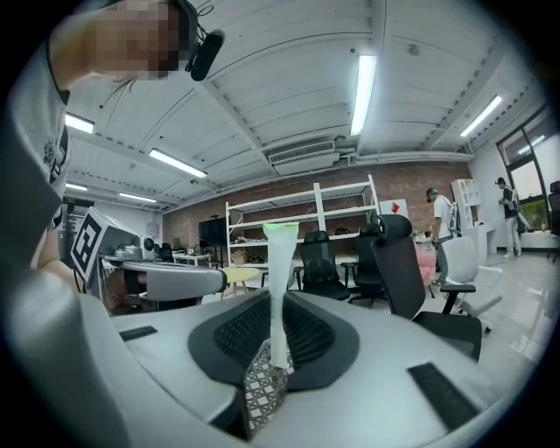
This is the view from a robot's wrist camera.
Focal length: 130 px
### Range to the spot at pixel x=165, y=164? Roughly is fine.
approx. 2.0 meters

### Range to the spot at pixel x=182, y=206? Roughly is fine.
approx. 3.9 meters

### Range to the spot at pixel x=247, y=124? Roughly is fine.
approx. 1.7 meters

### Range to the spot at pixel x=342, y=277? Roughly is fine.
approx. 2.0 meters

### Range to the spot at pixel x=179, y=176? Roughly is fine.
approx. 2.4 meters

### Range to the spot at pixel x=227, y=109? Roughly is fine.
approx. 1.2 meters

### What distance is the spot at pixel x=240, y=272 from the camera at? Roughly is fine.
approx. 1.3 meters

